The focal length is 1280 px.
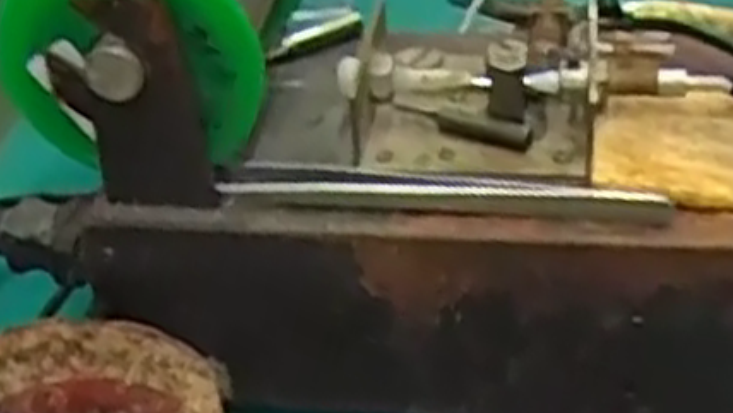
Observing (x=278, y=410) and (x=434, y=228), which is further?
(x=278, y=410)

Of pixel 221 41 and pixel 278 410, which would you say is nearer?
pixel 221 41

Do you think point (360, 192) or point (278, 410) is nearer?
point (360, 192)

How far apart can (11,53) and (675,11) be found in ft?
0.96

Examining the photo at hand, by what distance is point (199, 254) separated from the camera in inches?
13.46

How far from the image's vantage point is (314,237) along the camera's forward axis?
13.01 inches

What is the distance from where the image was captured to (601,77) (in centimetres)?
35.3

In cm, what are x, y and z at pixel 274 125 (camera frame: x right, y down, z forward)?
(-2.7, -2.3, 37.1)

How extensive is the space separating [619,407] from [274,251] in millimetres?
102

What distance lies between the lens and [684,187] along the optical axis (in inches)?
12.86

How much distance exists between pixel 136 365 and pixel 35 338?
1.11 inches

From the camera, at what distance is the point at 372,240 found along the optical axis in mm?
327

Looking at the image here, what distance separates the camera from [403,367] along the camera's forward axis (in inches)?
13.86

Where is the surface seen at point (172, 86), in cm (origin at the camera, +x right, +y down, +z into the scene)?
(-4.9, -3.0, 32.0)

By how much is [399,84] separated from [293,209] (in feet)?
0.17

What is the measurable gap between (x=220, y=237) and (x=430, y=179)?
2.28 inches

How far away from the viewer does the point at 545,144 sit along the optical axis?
35.2cm

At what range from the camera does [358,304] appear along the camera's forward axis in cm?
34.1

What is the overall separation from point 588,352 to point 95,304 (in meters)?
0.14

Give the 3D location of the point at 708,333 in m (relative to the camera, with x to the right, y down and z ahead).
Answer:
(0.087, 0.032, 0.331)

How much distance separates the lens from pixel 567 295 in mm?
330
